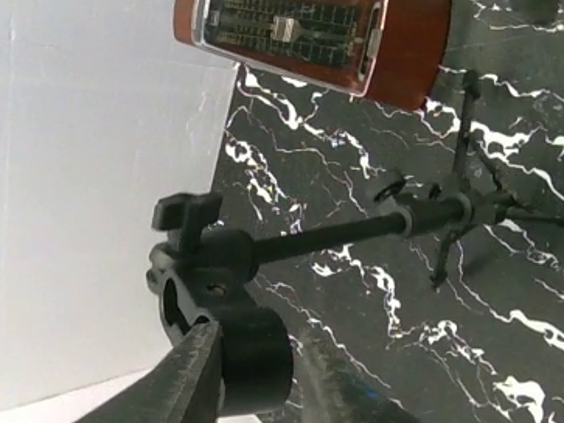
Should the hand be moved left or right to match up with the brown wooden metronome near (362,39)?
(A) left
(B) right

(B)

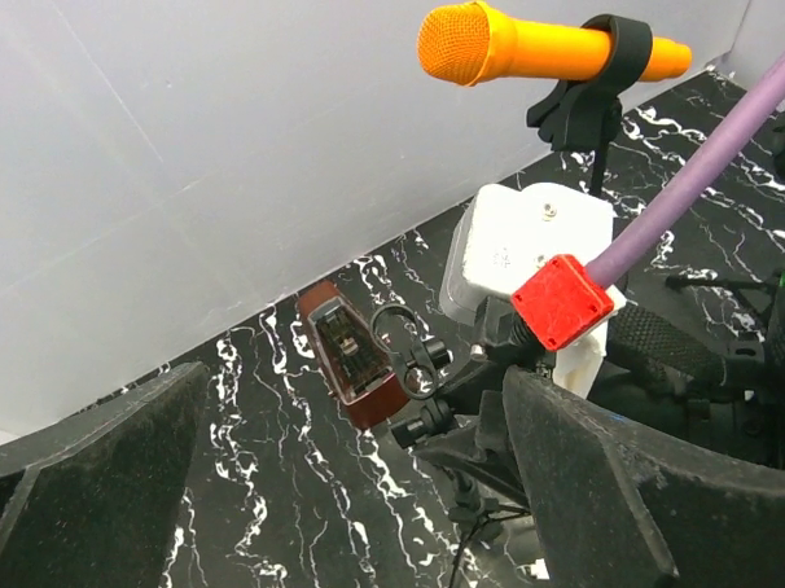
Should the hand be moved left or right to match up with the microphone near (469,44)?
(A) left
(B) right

(B)

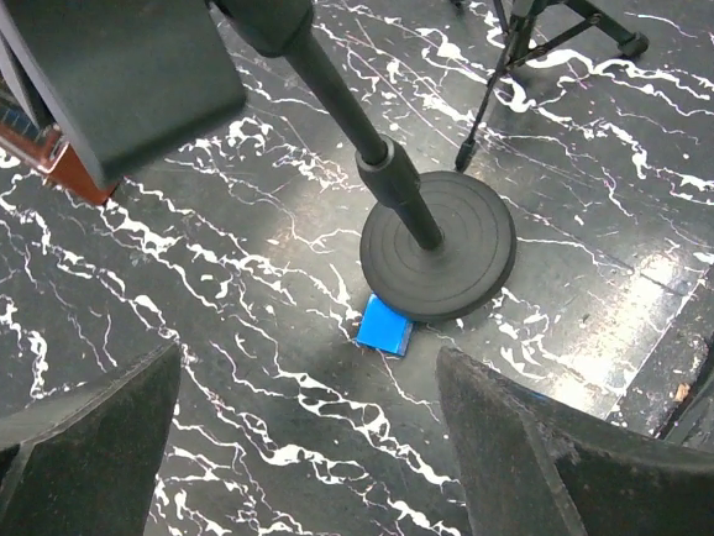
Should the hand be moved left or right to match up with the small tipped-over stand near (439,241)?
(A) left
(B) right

(B)

